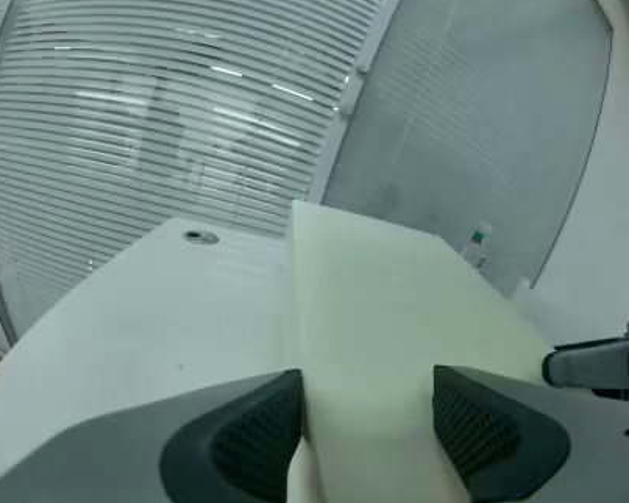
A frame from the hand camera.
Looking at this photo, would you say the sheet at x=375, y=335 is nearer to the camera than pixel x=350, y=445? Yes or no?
No
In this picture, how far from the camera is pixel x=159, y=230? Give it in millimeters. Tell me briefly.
About 444 millimeters.
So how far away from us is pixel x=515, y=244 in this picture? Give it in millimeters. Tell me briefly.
Estimated at 696 millimeters.
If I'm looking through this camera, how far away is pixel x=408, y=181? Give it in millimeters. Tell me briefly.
Roughly 582 millimeters from the viewpoint.
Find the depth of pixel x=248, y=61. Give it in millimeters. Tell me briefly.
Its depth is about 443 millimeters.
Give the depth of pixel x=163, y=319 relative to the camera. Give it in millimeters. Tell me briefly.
It's 247 millimeters away.
